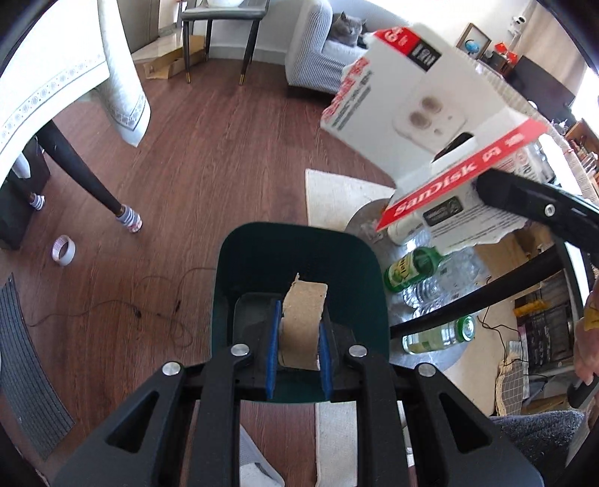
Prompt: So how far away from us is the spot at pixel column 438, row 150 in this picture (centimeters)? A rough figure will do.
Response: 9 cm

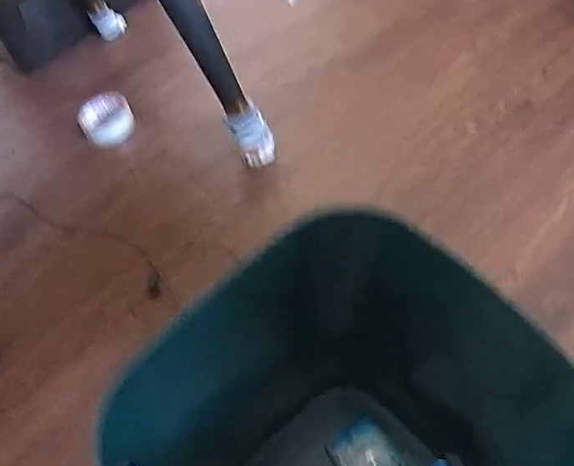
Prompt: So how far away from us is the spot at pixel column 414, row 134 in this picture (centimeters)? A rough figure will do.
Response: 72 cm

